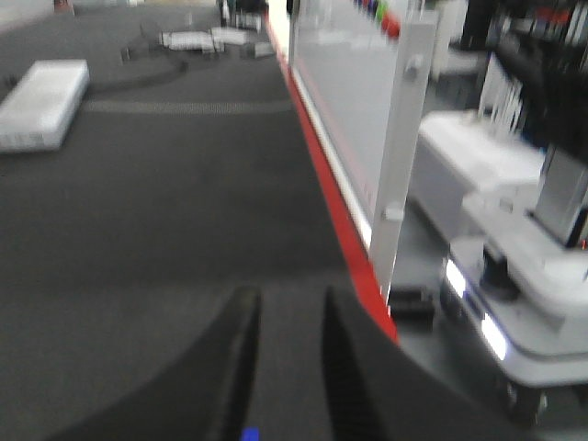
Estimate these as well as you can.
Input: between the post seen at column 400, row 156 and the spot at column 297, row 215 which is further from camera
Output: Probably the spot at column 297, row 215.
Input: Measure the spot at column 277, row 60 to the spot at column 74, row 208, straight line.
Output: That's roughly 114.6 cm.
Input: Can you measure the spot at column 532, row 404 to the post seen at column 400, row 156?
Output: 98.5 cm or so.
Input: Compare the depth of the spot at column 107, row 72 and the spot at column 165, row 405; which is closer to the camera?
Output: The spot at column 165, row 405, it seems.
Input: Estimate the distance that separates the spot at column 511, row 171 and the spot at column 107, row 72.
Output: I get 144.1 cm.
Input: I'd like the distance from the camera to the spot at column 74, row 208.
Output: Approximately 76.5 cm.
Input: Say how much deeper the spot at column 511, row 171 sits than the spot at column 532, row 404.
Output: 46.2 cm behind.
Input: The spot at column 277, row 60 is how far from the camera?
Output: 172.0 cm from the camera.
